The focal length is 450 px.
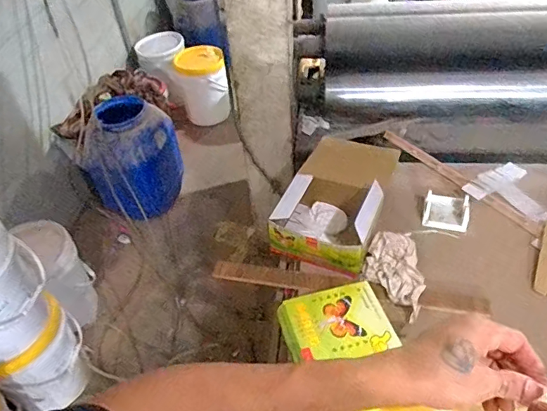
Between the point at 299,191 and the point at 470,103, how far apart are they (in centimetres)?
87.6

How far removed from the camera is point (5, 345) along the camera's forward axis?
4.155 feet

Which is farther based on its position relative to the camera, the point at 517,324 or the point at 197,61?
the point at 197,61

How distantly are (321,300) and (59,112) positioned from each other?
5.716 feet

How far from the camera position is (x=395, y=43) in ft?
5.165

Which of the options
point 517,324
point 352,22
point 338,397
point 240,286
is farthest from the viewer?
point 240,286

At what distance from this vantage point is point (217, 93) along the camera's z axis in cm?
269.9

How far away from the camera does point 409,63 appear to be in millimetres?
1612

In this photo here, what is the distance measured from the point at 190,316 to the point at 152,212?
0.607 meters

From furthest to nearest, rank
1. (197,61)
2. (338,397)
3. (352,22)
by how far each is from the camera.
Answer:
(197,61) > (352,22) > (338,397)

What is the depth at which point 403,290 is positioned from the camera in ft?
3.373

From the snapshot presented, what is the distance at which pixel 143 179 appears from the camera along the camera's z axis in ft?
6.933

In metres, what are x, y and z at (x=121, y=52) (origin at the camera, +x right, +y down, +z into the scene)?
(-0.883, -0.887, 2.618)

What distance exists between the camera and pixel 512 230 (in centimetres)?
115.7

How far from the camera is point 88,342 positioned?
1.774 metres

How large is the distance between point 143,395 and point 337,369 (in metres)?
0.155

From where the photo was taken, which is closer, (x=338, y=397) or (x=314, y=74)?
(x=338, y=397)

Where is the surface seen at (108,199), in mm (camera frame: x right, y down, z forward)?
(-747, -27, 2044)

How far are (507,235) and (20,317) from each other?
4.374ft

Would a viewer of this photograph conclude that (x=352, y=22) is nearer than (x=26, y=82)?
Yes

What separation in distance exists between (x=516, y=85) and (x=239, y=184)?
123.1 centimetres

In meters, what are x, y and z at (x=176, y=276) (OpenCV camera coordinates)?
(-0.423, 0.307, 1.959)

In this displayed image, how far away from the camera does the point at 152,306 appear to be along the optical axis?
1904 millimetres
